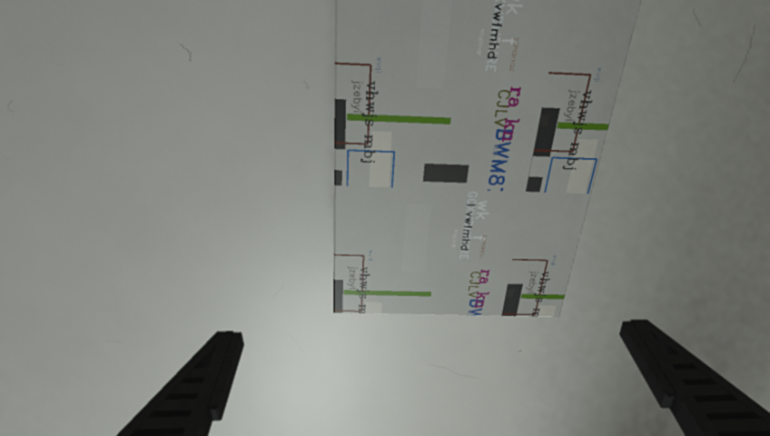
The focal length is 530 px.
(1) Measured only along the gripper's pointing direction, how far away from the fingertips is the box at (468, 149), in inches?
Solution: 4.0 in along the approach axis.
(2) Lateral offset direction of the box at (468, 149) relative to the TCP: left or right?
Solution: The answer is right.
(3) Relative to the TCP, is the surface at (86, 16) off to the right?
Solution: No
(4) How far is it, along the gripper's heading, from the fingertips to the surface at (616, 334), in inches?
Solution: 5.4 in more.
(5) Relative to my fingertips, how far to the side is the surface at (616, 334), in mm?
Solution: It's 127 mm to the right.
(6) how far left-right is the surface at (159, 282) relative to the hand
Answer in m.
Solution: 0.129 m to the left, roughly.
